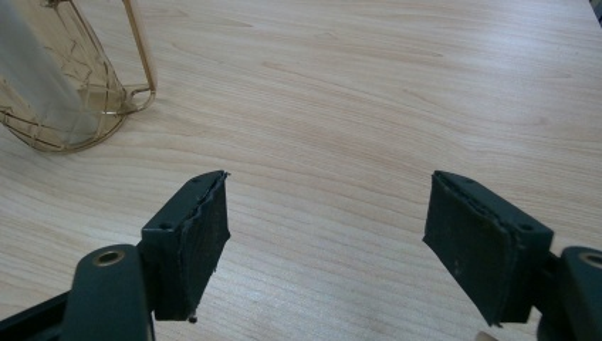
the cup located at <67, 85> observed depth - 7 inches
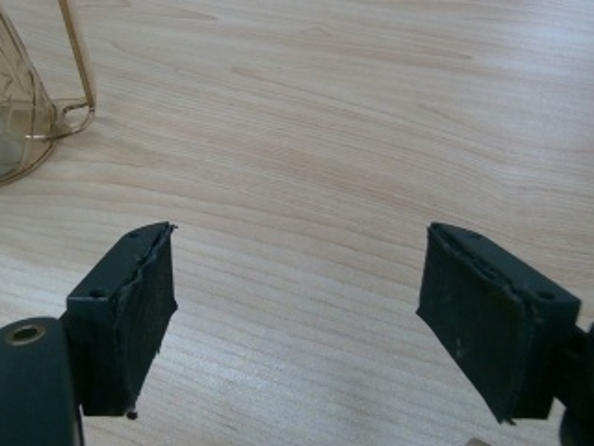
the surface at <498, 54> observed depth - 11 inches
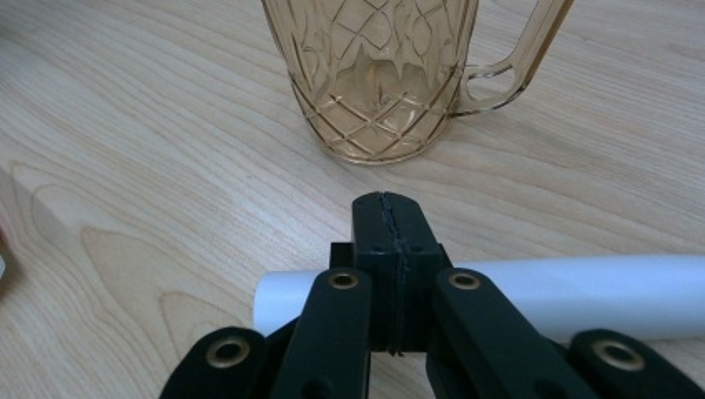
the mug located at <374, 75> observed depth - 5 inches
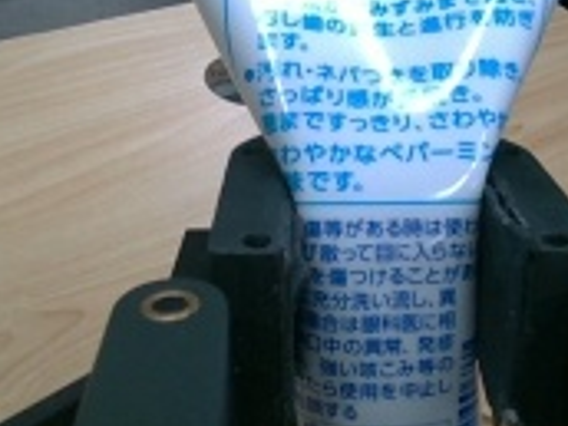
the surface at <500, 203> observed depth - 3 inches
